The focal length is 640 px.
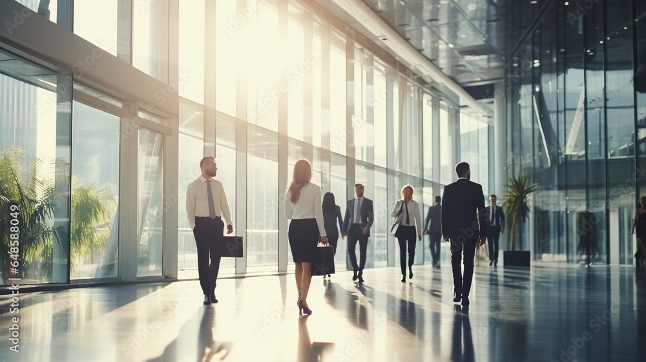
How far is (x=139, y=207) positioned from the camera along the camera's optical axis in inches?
396

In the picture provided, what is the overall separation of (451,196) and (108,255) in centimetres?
540

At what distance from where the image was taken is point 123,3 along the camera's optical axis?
985 cm

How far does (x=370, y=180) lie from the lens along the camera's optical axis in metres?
19.0

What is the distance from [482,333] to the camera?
4.53 m

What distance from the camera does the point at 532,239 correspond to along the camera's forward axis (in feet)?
71.3

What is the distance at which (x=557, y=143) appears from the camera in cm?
1892

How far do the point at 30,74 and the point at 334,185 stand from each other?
9851mm

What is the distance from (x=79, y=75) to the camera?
27.7 feet

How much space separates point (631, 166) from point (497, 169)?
1249 cm

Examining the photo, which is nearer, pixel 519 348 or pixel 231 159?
pixel 519 348

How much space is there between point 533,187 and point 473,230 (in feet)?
45.9

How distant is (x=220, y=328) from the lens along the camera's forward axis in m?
4.82

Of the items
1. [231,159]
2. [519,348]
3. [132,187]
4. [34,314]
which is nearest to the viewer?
[519,348]

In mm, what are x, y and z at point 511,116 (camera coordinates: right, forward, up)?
(7543, 25469, 2575)

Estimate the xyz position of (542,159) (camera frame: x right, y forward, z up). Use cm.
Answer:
(712, 2058, 68)

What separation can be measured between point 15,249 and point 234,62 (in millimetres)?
6323

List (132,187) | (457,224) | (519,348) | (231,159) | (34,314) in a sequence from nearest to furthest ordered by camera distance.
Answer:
1. (519,348)
2. (34,314)
3. (457,224)
4. (132,187)
5. (231,159)

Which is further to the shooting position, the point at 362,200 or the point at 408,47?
the point at 408,47

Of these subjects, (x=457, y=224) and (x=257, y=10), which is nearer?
(x=457, y=224)

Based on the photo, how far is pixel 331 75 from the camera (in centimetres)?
1694

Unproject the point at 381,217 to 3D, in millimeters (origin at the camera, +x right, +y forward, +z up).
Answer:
(1839, 20000, -1148)

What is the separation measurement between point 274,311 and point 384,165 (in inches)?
571
